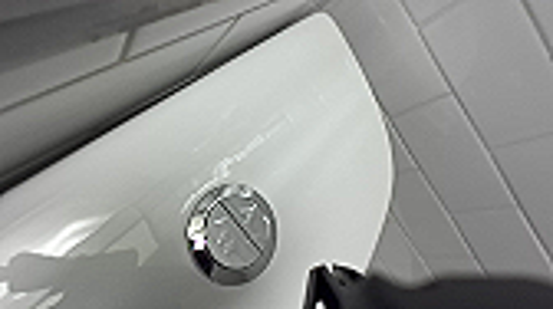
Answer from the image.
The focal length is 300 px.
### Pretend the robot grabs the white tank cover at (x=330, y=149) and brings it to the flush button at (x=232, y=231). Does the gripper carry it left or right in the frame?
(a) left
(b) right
a

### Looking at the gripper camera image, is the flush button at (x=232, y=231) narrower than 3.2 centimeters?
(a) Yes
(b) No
b

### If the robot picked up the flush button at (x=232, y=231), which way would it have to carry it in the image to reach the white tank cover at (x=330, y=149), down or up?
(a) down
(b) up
b

